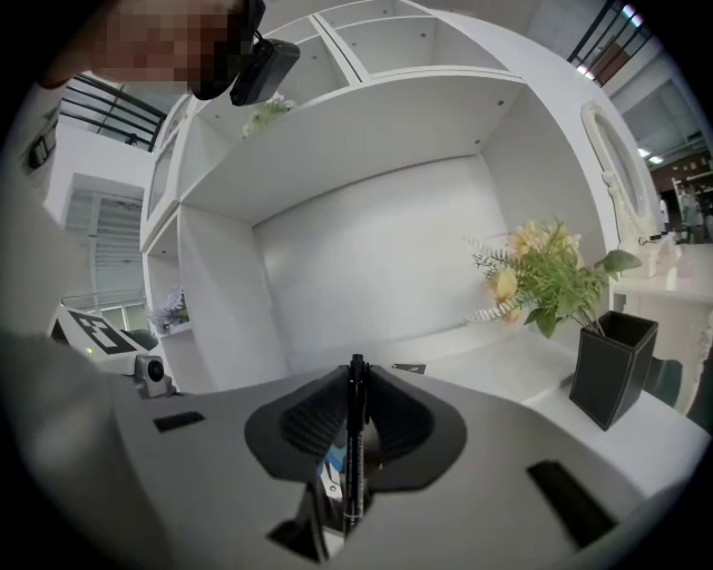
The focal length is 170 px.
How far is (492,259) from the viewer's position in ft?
0.588

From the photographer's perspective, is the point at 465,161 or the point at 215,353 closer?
the point at 215,353

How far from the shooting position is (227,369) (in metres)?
0.280

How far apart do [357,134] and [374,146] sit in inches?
2.24

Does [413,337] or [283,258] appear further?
[283,258]

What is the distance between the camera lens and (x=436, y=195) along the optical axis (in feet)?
1.240

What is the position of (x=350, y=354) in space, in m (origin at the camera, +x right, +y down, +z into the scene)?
(-0.026, 0.190, 0.437)

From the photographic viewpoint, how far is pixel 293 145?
23.2 cm

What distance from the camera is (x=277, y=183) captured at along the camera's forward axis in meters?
0.322

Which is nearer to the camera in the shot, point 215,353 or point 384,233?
point 215,353

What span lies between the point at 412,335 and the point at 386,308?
0.325ft

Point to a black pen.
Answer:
(357, 444)

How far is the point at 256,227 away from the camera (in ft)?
1.564

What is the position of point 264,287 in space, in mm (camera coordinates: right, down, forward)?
(-289, 9, 470)

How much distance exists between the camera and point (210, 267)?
11.81 inches

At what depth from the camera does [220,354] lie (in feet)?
0.899

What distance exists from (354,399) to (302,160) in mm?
386

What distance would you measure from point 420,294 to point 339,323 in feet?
0.745
